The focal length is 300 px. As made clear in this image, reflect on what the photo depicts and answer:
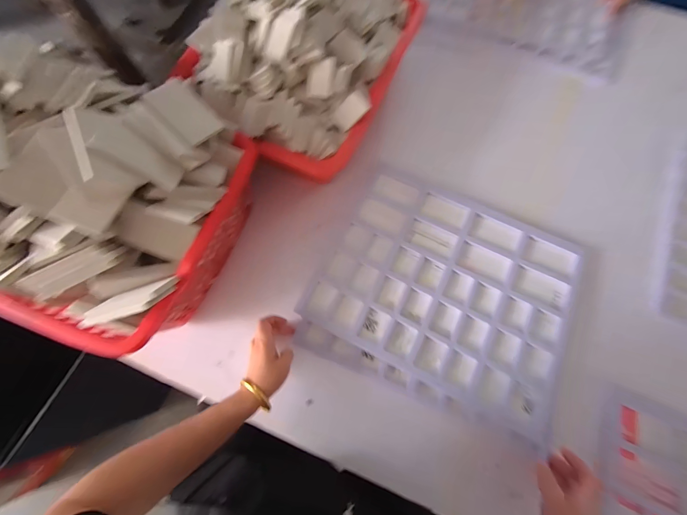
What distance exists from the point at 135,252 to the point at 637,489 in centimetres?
80.1

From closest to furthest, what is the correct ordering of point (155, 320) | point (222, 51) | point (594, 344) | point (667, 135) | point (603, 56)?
1. point (155, 320)
2. point (222, 51)
3. point (594, 344)
4. point (667, 135)
5. point (603, 56)

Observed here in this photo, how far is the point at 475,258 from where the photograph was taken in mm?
546

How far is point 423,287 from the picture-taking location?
526 millimetres

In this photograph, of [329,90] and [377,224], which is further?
[377,224]

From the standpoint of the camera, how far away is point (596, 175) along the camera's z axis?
667 millimetres

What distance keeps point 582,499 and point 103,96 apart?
0.768 metres

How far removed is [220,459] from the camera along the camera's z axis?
497 mm

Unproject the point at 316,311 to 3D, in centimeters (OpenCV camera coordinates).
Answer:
(-4.9, 9.5, 52.7)

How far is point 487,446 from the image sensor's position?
1.498ft

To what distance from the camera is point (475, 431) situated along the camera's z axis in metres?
0.461

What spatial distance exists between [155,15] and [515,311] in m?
0.929

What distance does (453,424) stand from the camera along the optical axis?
467 millimetres

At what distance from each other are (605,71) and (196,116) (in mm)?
867

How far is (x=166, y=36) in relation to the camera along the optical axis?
0.623 m

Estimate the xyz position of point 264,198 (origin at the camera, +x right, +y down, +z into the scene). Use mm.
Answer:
(-157, -116, 586)

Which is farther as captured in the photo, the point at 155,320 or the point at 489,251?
the point at 489,251

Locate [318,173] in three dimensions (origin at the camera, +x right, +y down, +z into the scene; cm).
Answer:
(-4.3, -14.4, 50.7)

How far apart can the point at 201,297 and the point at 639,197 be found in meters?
0.888

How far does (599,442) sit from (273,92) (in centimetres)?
75.9

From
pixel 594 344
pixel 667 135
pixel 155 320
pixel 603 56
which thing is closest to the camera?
pixel 155 320

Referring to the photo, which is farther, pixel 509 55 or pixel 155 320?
pixel 509 55

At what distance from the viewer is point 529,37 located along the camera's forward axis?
706 millimetres
